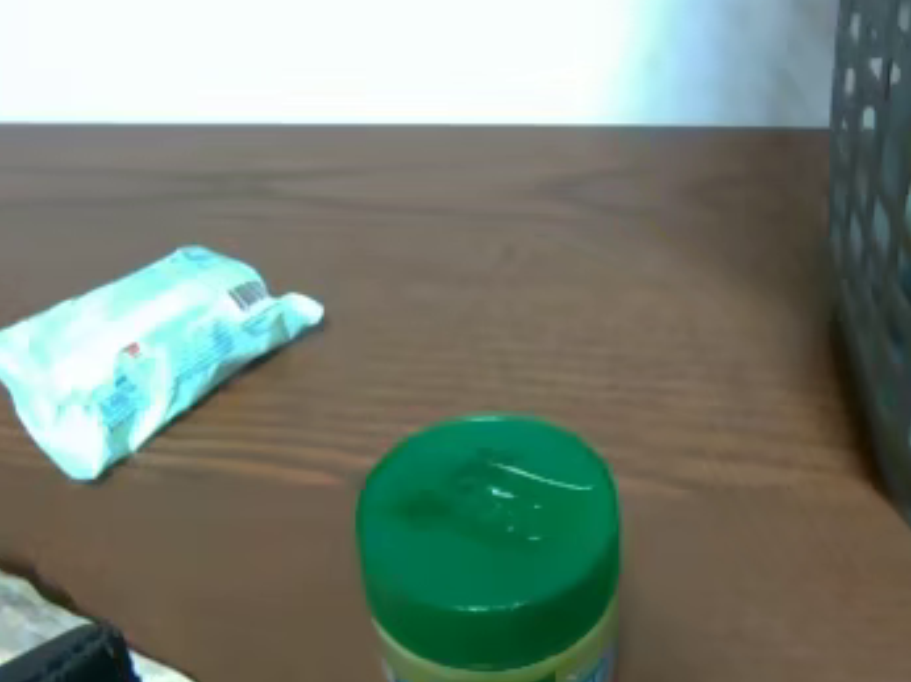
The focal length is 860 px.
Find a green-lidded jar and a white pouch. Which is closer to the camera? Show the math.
Green-lidded jar: at (491, 556), depth: about 20.0 cm
White pouch: at (109, 362), depth: about 34.0 cm
Depths: 20.0 < 34.0
Closer: green-lidded jar
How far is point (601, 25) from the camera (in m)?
0.572
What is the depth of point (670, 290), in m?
0.442
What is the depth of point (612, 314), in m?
0.427
